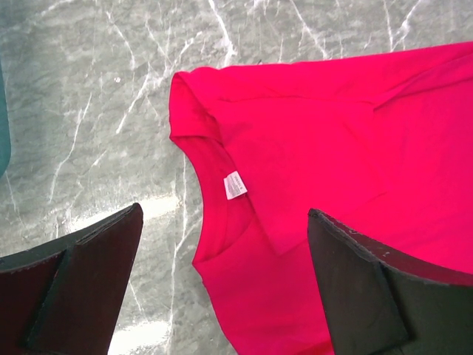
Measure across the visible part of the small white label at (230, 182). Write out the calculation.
Actual size ~ 2.4 cm
Edges: (227, 175), (237, 195)
Apparent size = sqrt((237 - 227)**2 + (195 - 175)**2) = 22 px
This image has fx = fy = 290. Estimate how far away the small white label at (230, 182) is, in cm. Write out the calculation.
Depth = focal length * actual size / apparent size = 290 * 2.4 / 22 = 31.6 cm
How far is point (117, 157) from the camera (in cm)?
32.6
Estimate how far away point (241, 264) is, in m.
0.318
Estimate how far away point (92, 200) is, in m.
0.314
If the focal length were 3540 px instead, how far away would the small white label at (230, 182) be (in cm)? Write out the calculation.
Depth = focal length * actual size / apparent size = 3540 * 2.4 / 22 = 386.2 cm
